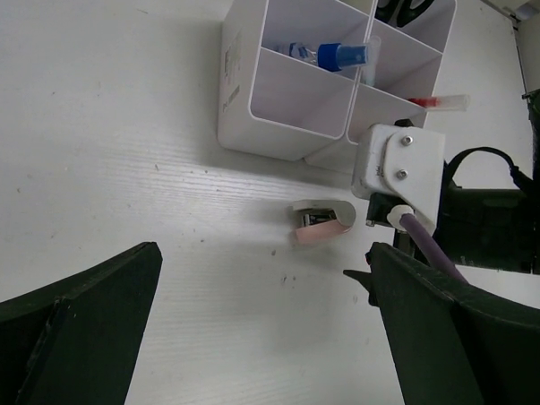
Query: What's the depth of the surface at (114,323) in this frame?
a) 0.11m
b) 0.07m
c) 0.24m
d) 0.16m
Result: a) 0.11m
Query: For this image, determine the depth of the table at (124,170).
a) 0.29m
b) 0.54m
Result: a) 0.29m
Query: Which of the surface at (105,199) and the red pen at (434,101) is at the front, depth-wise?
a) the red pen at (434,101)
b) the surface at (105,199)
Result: b) the surface at (105,199)
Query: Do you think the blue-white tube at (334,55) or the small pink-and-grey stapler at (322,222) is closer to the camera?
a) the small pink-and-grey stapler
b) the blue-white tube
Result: b) the blue-white tube
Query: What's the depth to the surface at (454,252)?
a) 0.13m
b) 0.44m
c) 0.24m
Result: c) 0.24m
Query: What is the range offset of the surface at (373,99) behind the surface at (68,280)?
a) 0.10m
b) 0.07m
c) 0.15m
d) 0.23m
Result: d) 0.23m
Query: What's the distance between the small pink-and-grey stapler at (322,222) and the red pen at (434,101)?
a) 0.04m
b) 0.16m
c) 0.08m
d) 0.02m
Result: b) 0.16m
